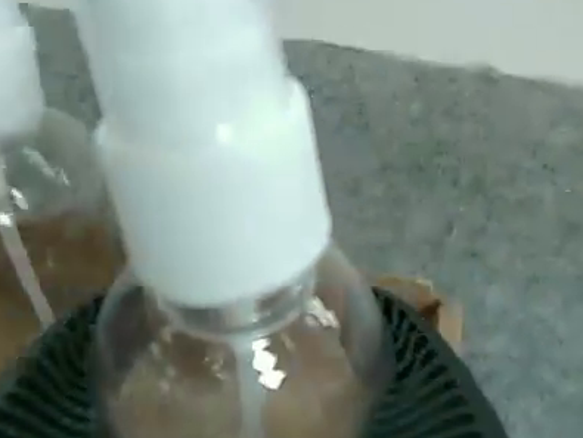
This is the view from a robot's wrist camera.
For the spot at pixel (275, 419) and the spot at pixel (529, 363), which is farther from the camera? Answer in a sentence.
In terms of distance to the camera, between the spot at pixel (275, 419) and the spot at pixel (529, 363) the larger belongs to the spot at pixel (529, 363).
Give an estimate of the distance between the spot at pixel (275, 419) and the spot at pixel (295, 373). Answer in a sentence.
The distance separating the spot at pixel (275, 419) and the spot at pixel (295, 373) is roughly 0.7 centimetres.
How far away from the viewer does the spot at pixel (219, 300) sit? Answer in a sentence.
The depth of the spot at pixel (219, 300) is 8.9 centimetres.
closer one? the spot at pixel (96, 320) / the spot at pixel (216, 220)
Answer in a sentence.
From the camera's viewpoint, the closer of the spot at pixel (96, 320) and the spot at pixel (216, 220) is the spot at pixel (216, 220).
